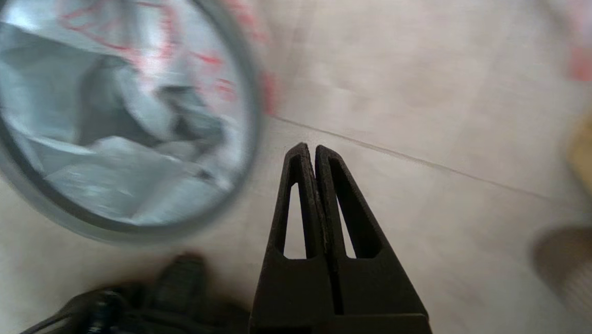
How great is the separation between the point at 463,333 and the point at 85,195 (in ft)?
2.385

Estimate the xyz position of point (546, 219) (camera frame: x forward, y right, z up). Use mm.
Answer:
(589, 441, -93)

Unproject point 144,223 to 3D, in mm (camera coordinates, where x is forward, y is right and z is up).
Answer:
(318, -148, -55)

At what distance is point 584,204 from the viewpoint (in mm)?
575

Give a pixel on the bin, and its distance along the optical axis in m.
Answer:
(110, 233), 0.319 m

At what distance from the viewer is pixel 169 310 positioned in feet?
1.781

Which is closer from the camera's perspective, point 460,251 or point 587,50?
point 587,50

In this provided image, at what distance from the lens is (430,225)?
60.5 centimetres

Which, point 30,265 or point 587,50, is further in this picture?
point 30,265

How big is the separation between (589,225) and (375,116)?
42.9 cm

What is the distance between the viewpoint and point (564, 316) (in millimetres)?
646

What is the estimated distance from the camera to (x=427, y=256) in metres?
0.627

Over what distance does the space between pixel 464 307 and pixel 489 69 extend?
0.454m

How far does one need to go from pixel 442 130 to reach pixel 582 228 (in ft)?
1.020

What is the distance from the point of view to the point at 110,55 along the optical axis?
318 mm

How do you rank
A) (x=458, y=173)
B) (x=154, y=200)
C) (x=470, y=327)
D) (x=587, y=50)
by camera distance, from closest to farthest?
(x=154, y=200), (x=587, y=50), (x=458, y=173), (x=470, y=327)

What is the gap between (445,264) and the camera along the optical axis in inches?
24.80

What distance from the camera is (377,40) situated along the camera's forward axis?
19.09 inches
